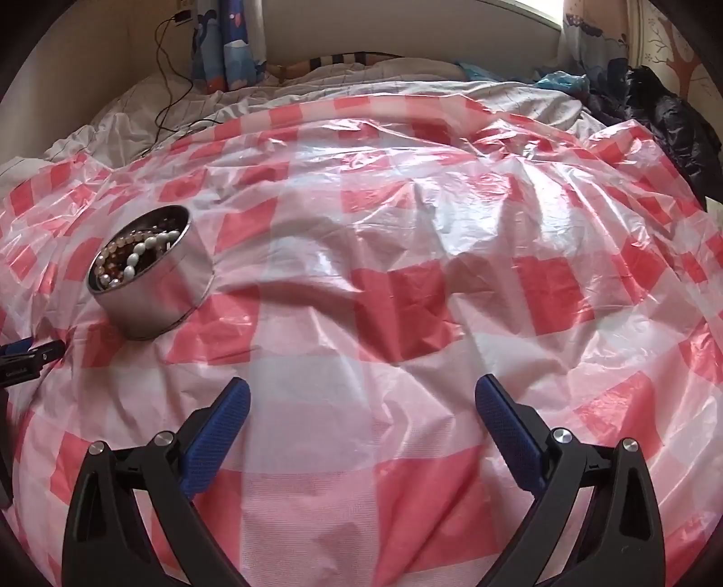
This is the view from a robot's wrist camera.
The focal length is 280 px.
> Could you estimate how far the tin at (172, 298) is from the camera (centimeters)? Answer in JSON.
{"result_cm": 14.1}
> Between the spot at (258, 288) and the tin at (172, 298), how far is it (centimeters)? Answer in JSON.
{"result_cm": 5.7}
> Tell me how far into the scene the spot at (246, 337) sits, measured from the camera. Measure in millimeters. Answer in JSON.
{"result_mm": 143}
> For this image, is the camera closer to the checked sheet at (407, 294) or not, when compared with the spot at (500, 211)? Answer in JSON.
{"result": true}
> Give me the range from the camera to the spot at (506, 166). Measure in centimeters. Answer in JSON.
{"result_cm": 24.8}
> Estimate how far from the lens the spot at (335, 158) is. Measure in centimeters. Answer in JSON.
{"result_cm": 29.5}
